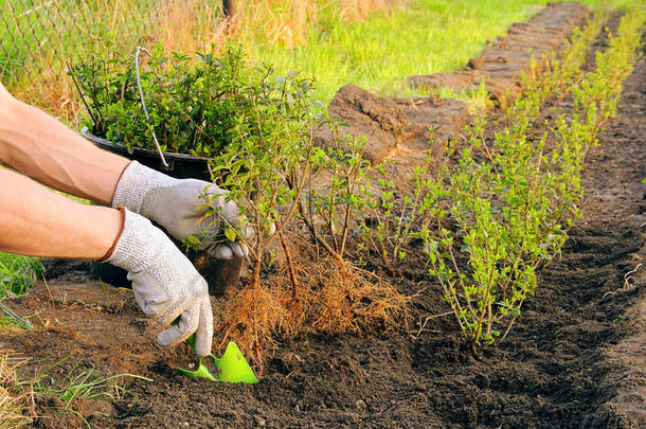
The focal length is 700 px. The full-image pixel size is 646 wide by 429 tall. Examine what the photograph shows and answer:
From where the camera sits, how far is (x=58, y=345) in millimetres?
2107

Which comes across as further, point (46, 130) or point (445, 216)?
point (445, 216)

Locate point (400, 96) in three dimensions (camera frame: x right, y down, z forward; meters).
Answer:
(0.58, -0.88, 5.23)

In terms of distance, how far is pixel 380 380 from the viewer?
2.15 m

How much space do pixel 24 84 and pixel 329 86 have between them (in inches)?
83.9

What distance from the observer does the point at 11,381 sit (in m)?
1.81

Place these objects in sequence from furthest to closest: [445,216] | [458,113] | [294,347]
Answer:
1. [458,113]
2. [445,216]
3. [294,347]

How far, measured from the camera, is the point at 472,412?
192 cm

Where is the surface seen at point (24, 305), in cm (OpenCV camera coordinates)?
(-101, 31, 237)

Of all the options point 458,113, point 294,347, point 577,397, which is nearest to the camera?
point 577,397

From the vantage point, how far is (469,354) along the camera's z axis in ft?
7.48

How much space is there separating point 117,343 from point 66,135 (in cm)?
67

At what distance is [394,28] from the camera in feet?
27.1

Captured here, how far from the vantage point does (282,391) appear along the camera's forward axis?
208cm

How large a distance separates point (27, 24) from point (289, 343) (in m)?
3.66

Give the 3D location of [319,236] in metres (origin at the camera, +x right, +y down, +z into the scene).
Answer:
(-0.01, 0.07, 2.34)

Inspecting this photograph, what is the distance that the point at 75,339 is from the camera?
7.14ft

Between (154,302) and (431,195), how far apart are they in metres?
1.39

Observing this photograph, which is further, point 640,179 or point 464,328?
point 640,179

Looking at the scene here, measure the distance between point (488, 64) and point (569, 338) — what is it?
16.7ft

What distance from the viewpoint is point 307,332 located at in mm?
2412

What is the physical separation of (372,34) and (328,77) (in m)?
2.30
